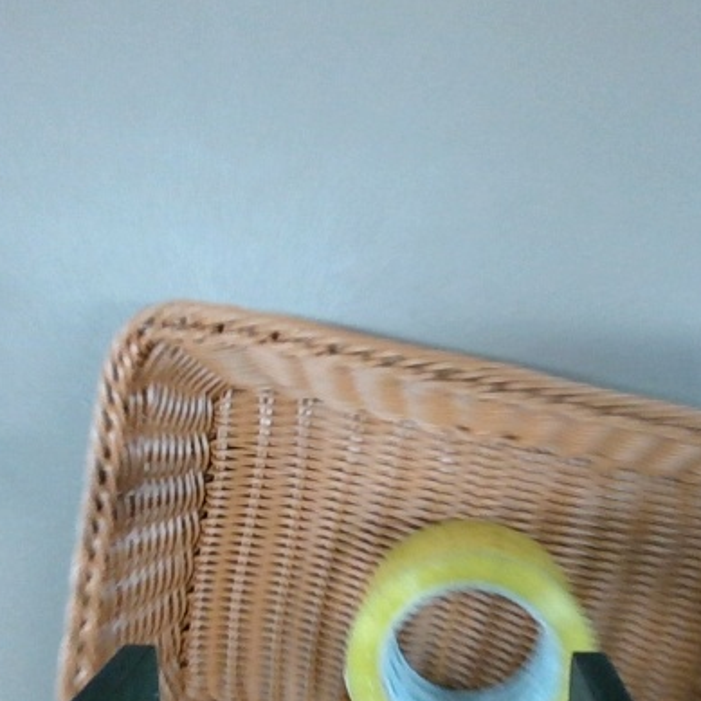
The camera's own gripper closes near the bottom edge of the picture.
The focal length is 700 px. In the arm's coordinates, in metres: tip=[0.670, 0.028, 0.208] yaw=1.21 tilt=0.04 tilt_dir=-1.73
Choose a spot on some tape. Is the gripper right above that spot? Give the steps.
Tape: pixel (456, 552)
Where the gripper would land: (406, 509)
Error right in the image ≈ 0.025 m
Error up in the image ≈ -0.010 m
Image right, in the arm's axes = (cos(yaw), sin(yaw)) = (cos(1.21), sin(1.21)) = (0.353, 0.936)
Image up, in the arm's axes = (-sin(yaw), cos(yaw)) = (-0.936, 0.353)
Move = error right * image right + error up * image up = 0.025 * (0.353, 0.936) + (-0.010) * (-0.936, 0.353) = (0.018, 0.020) m
Target = tip + move = (0.670, 0.028) + (0.018, 0.020) = (0.688, 0.048) m
Distance to move = sqrt(0.018^2 + 0.020^2) = 0.027 m
Lined up (within 0.02 m)? 0.027 >= 0.02, so no
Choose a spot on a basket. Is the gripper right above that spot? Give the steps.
Basket: pixel (188, 527)
Where the gripper would land: (406, 509)
Error right in the image ≈ -0.113 m
Error up in the image ≈ -0.007 m
Image right, in the arm's axes = (cos(yaw), sin(yaw)) = (cos(1.21), sin(1.21)) = (0.353, 0.936)
Image up, in the arm's axes = (-sin(yaw), cos(yaw)) = (-0.936, 0.353)
Move = error right * image right + error up * image up = -0.113 * (0.353, 0.936) + (-0.007) * (-0.936, 0.353) = (-0.033, -0.108) m
Target = tip + move = (0.670, 0.028) + (-0.033, -0.108) = (0.637, -0.080) m
Distance to move = sqrt((-0.033)^2 + (-0.108)^2) = 0.113 m
Lined up (within 0.02 m)? 0.113 >= 0.02, so no
